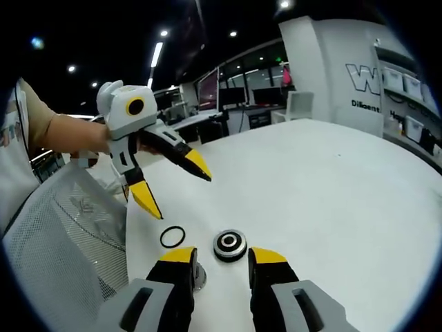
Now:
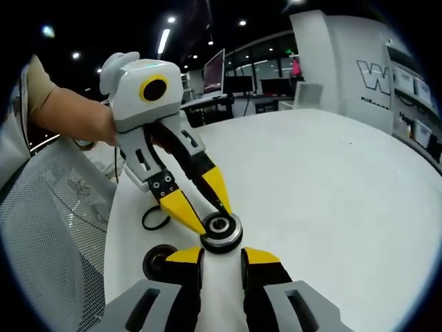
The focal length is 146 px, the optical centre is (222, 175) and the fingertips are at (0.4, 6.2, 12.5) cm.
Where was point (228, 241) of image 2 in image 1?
[236, 252]
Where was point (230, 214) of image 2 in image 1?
[237, 232]
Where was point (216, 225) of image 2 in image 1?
[226, 240]
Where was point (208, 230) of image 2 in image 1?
[220, 245]
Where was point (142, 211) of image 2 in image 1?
[157, 229]
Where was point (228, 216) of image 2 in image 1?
[235, 233]
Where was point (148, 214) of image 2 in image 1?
[165, 232]
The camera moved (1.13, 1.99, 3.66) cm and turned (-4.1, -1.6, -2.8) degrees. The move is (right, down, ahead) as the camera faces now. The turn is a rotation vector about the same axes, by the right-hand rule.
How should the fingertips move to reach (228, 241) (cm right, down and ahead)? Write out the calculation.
In image 1: (236, 252)
Lens distortion: small
With the camera's turn undone = (236, 252) rotated by (4.1, 1.6, 2.8) degrees = (236, 240)
Parallax in x = 236 - 228 = 8 px, too small to triangulate
Estimated depth ≈ 12.0 cm
Right of the camera ≈ 0.5 cm
Down from the camera ≈ 5.8 cm
From the fingertips = (right, down, depth) - fingertips = (0.5, 5.8, 12.0) - (0.4, 6.2, 12.5) = (0.1, -0.4, -0.5) cm
Between the fingers? yes
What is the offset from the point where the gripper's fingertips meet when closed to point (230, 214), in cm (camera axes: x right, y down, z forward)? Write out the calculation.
In image 1: (237, 232)
Lens distortion: small
With the camera's turn undone = (237, 232) rotated by (4.1, 1.6, 2.8) degrees = (238, 221)
Parallax in x = 238 - 230 = 8 px, too small to triangulate
Estimated depth ≈ 14.2 cm
Right of the camera = (x - centre x) · depth / focal length = (230 - 222) · 14.2 / 146 = 0.8 cm
Down from the camera = (y - centre y) · depth / focal length = (214 - 175) · 14.2 / 146 = 3.8 cm
From the fingertips = (right, down, depth) - fingertips = (0.8, 3.8, 14.2) - (0.4, 6.2, 12.5) = (0.4, -2.4, 1.7) cm
Between the fingers? no
